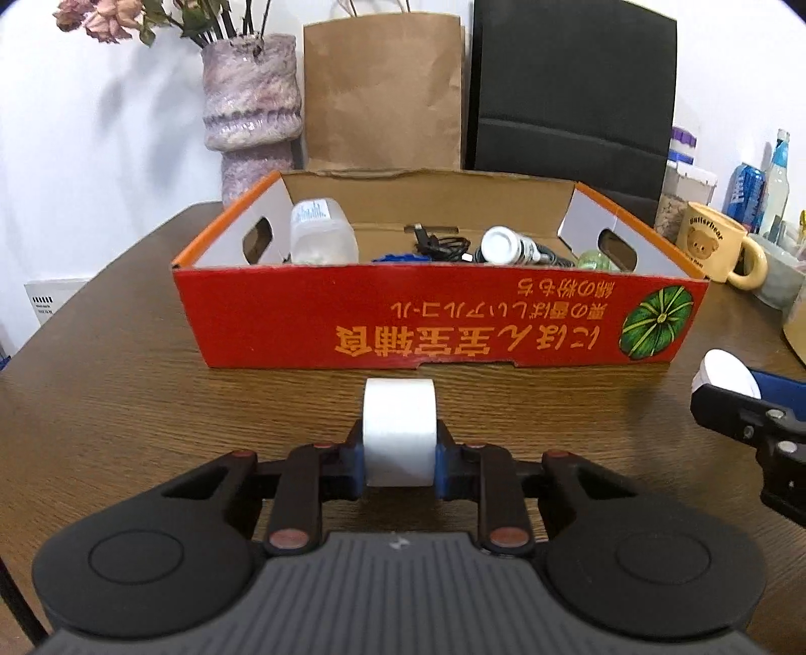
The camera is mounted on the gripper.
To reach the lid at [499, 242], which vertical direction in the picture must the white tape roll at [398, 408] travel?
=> up
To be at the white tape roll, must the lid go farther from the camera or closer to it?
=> closer
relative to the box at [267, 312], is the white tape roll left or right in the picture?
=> right
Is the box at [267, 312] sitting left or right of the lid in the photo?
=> left
